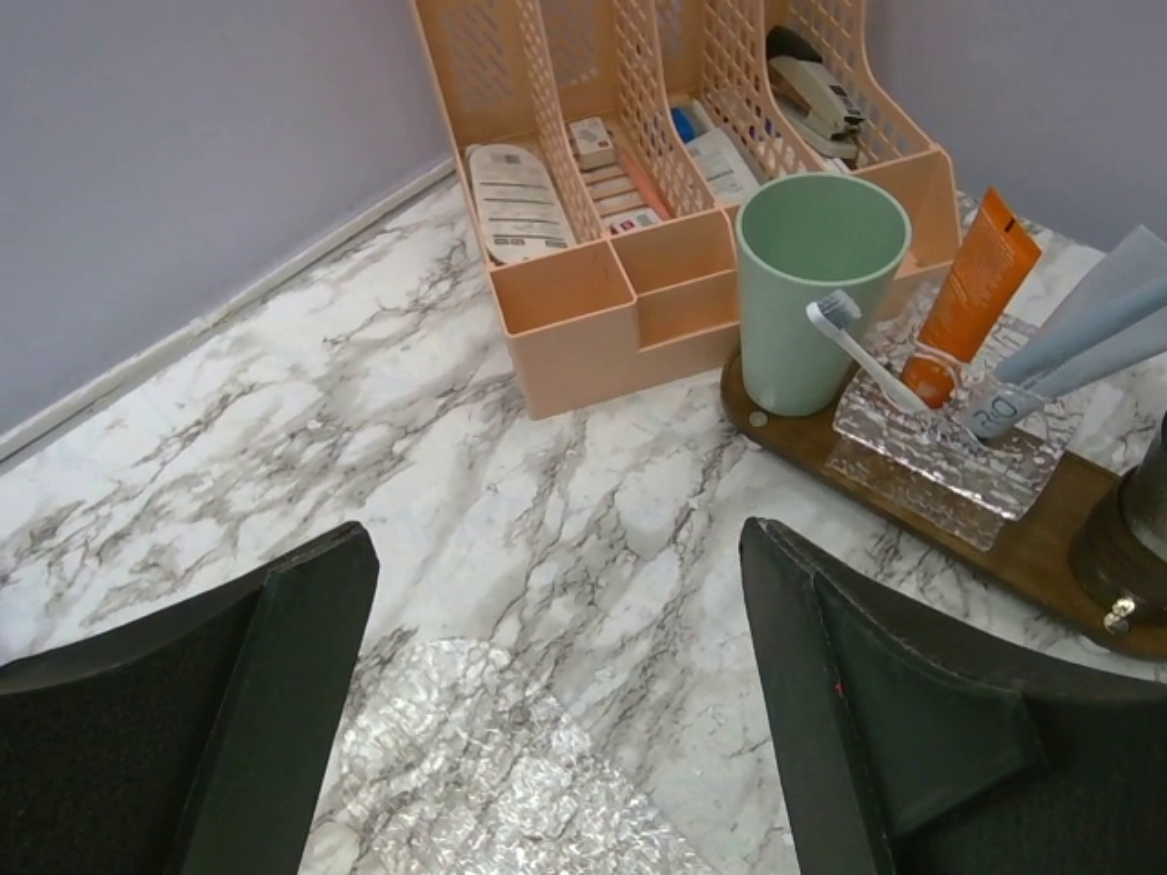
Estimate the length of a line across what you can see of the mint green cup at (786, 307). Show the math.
True size ~ 13.4 cm
Endpoints: (746, 390), (849, 177)
Size in pixels = sqrt((849 - 746)**2 + (390 - 177)**2) = 237 px
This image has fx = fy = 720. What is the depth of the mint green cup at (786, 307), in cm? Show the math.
Depth = focal length * true size / size in pixels = 720 * 13.4 / 237 = 40.7 cm
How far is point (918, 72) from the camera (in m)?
0.60
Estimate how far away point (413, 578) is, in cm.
44.5
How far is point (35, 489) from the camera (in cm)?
51.4
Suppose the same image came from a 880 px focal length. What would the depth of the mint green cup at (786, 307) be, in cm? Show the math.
Depth = focal length * true size / size in pixels = 880 * 13.4 / 237 = 49.8 cm
